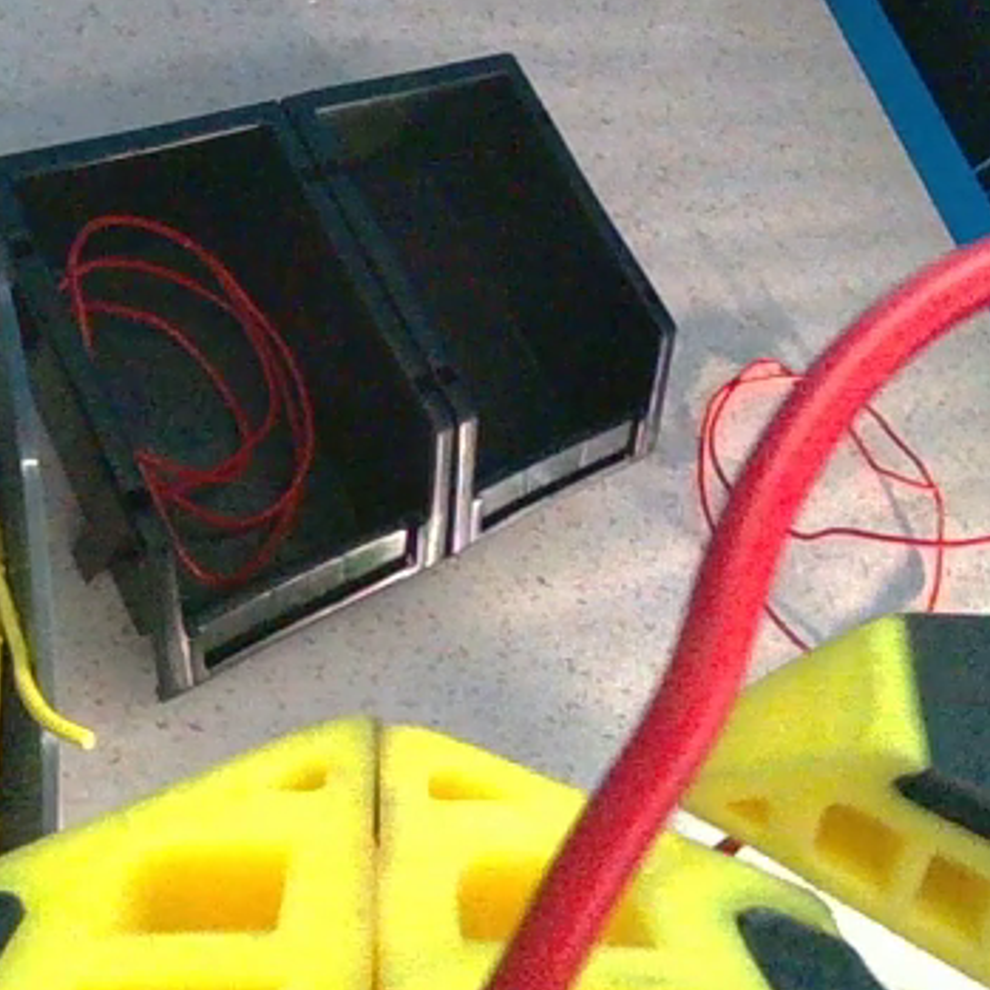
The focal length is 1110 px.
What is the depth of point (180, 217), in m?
0.426
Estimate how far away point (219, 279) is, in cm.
43.8
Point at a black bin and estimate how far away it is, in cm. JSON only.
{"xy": [509, 273], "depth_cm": 50.8}
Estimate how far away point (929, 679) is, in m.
0.146
